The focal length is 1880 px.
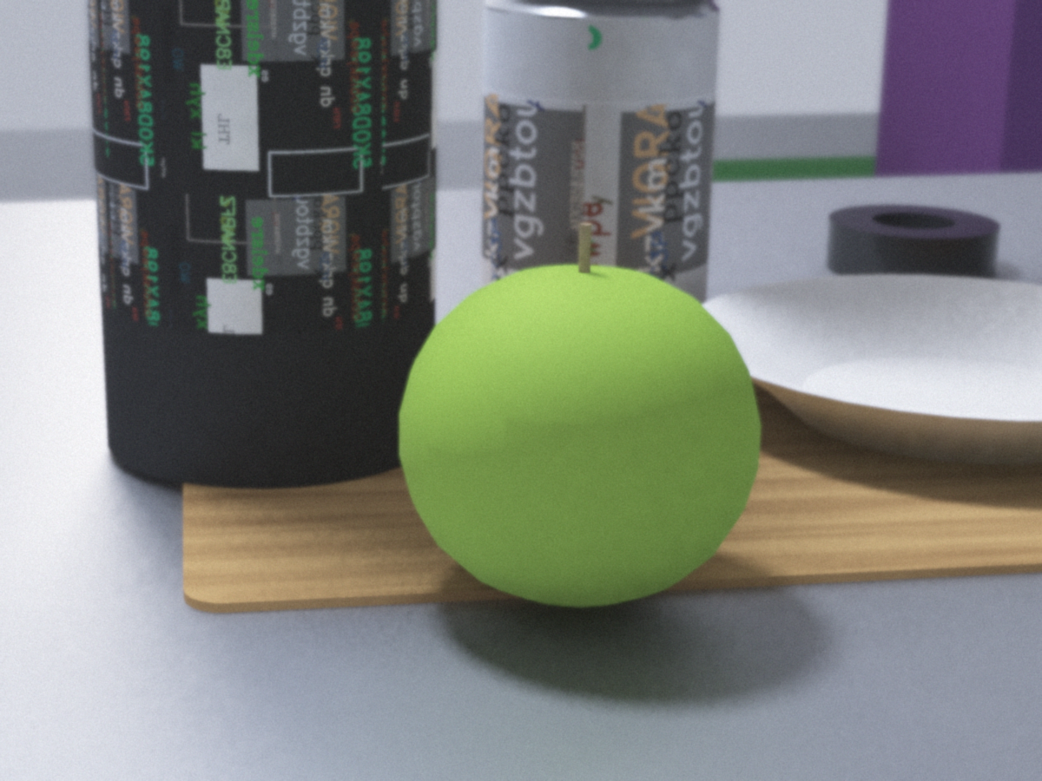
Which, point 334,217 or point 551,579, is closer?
point 551,579

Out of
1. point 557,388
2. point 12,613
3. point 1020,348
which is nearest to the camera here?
point 557,388

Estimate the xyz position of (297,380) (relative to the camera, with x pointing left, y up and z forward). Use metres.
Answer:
(0.055, 0.002, 0.460)

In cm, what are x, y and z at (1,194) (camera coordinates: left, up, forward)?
(109.5, 41.2, 395.3)

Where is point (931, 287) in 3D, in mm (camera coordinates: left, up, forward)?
(-132, 33, 604)

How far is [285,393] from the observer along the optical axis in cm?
46.0

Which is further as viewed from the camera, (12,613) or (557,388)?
(12,613)

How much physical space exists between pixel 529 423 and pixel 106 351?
162 mm

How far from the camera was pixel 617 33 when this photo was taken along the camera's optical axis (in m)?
0.554

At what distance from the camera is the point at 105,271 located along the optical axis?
47.3 centimetres

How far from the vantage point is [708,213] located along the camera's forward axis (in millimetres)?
597

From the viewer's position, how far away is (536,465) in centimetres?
36.3

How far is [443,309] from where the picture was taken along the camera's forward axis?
2.143 ft

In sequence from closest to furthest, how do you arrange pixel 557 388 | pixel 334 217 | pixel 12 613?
1. pixel 557 388
2. pixel 12 613
3. pixel 334 217

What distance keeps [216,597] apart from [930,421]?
18.5 cm

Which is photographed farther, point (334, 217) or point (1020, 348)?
point (1020, 348)

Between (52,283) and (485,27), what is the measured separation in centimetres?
20.0

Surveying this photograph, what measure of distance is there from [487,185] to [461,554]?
229 millimetres

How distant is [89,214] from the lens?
798 mm

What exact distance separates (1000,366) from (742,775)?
272mm

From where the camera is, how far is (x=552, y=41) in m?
0.558

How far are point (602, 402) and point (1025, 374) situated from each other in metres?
0.244

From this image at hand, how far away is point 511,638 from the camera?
0.389 m
